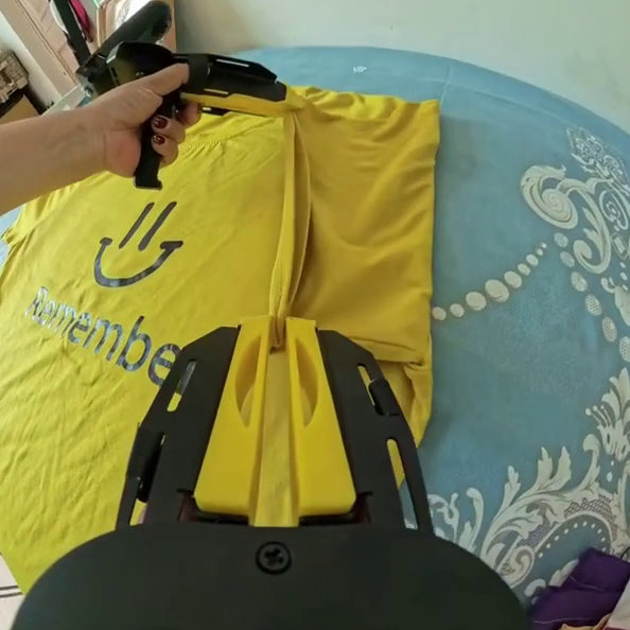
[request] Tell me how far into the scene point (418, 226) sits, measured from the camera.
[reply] Around 249 millimeters
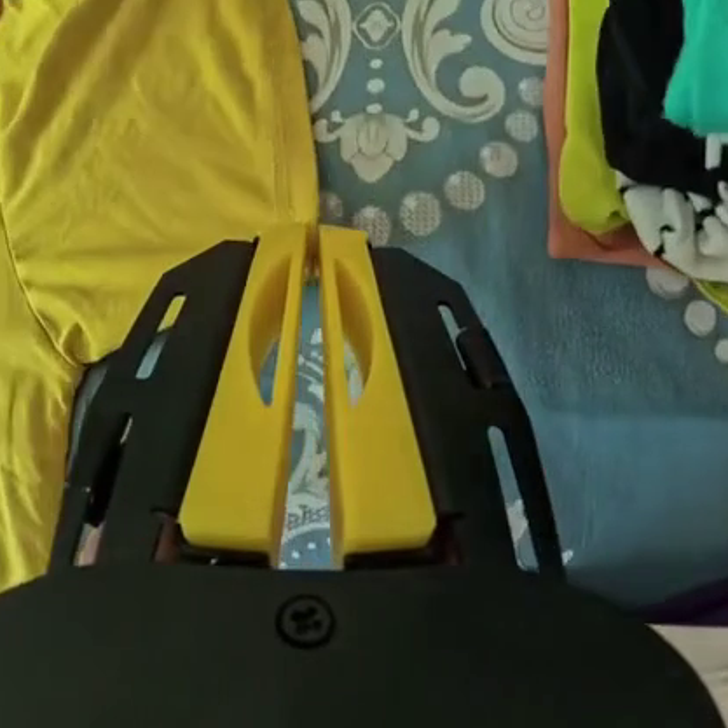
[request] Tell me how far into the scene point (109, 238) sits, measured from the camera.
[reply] Around 253 millimeters
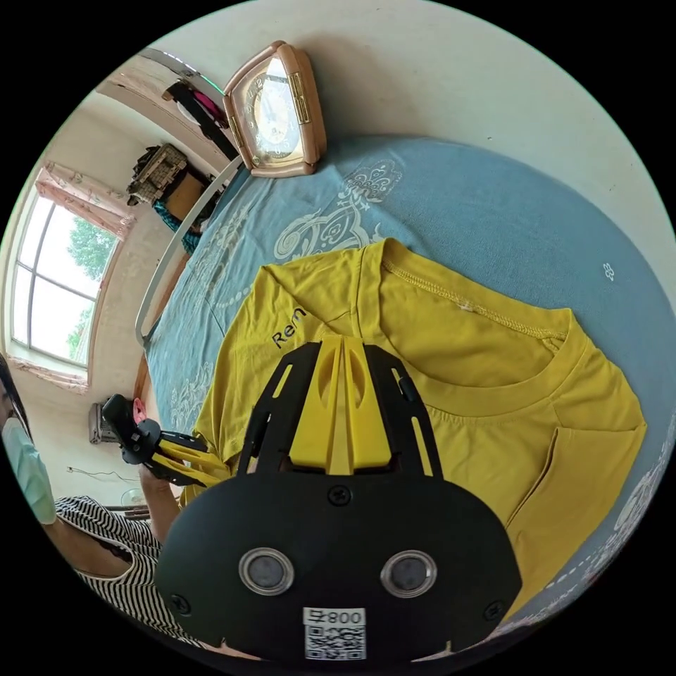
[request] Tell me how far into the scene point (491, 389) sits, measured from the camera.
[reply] Around 153 millimeters
